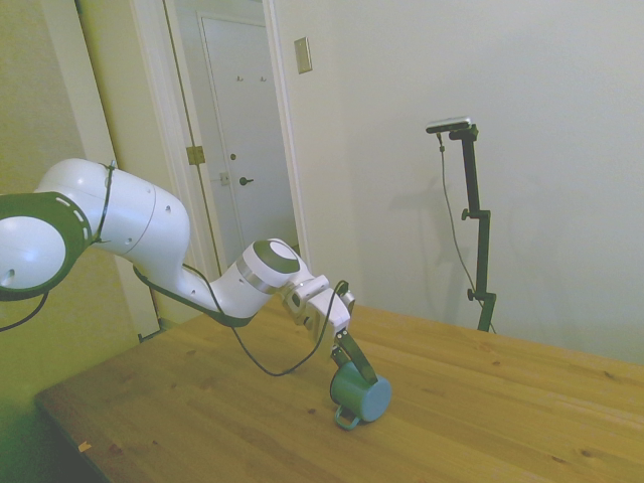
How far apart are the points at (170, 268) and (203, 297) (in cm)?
11.2
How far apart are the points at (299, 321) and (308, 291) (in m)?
0.096
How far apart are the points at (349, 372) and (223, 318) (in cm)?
25.4
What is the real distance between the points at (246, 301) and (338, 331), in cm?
17.3
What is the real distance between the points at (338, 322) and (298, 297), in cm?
9.2
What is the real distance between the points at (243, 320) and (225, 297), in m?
0.056
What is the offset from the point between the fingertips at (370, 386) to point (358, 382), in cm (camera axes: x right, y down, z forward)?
-1.8, 0.6, 3.8
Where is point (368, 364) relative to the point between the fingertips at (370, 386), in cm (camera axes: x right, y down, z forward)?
-0.6, -4.6, -2.5
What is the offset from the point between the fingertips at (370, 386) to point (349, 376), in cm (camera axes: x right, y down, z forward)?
-3.4, -0.3, 4.3
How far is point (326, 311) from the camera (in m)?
0.665
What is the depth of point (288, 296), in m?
0.757
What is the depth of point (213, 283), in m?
0.738
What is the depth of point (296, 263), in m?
0.740
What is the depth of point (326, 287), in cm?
70.9
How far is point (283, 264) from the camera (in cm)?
70.4
